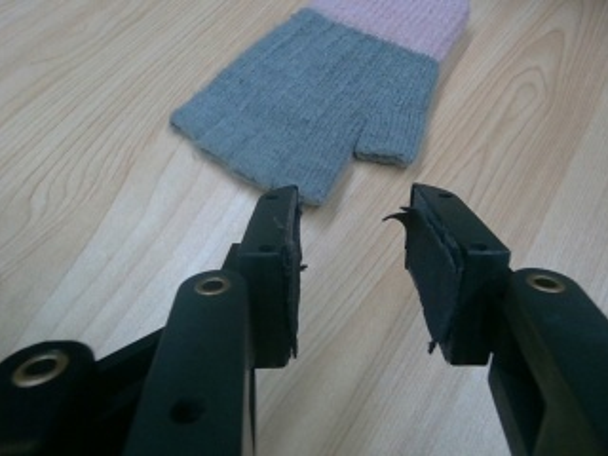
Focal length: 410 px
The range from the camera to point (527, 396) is 2.7 in.
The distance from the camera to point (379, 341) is 6.3 in.
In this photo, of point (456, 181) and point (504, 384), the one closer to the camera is point (504, 384).
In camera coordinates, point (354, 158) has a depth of 7.8 in.
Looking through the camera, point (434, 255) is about 3.6 in away.
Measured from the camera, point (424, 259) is 3.9 in away.
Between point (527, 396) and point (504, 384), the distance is 0.2 in.
